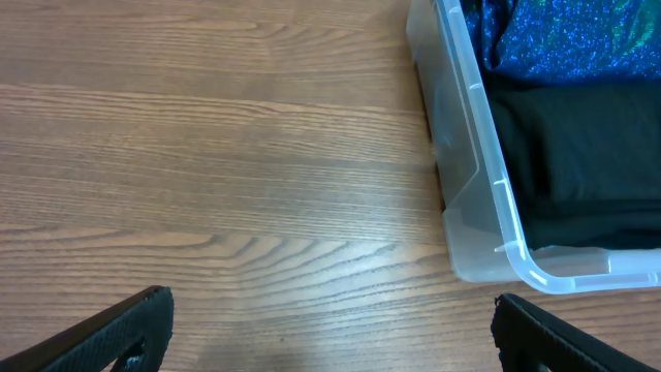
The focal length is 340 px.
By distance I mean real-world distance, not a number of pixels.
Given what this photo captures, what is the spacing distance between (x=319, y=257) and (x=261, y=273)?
0.06 metres

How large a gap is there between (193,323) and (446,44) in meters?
0.34

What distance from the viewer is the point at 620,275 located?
22.3cm

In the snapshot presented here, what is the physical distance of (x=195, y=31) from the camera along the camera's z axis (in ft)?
1.39

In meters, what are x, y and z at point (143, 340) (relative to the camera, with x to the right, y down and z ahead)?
(-0.047, 0.038, 0.083)

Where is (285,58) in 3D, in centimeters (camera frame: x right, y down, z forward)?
(-5.8, -16.0, 41.8)

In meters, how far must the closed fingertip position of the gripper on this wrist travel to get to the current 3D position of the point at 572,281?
0.20

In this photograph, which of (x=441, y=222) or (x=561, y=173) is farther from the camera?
(x=441, y=222)

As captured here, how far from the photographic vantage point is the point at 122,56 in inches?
15.75

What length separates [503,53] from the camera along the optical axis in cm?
28.5

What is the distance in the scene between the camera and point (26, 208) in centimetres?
32.6

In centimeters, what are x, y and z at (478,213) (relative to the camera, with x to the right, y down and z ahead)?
(11.5, 2.1, 26.3)

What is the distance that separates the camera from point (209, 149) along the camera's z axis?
36.4 cm

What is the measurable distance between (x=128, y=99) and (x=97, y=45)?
0.09 meters

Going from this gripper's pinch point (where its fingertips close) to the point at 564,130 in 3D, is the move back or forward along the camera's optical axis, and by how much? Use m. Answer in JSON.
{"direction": "forward", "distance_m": 0.140}

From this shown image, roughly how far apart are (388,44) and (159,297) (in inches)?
16.84

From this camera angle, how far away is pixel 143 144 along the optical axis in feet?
1.18

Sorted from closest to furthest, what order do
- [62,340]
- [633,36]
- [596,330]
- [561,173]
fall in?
[62,340] < [561,173] < [633,36] < [596,330]

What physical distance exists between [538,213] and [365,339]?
0.18m

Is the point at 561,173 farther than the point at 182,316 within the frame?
No

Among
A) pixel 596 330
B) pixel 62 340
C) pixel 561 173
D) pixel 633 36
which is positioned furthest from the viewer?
pixel 596 330

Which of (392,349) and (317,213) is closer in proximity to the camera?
(392,349)

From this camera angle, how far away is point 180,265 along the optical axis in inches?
12.52

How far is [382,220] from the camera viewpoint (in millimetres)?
349

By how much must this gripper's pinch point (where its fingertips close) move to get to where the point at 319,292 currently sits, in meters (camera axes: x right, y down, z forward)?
(-0.011, 0.067, 0.223)

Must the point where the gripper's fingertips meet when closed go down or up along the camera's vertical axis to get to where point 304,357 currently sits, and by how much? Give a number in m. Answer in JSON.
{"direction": "down", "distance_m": 0.118}

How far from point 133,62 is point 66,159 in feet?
0.45
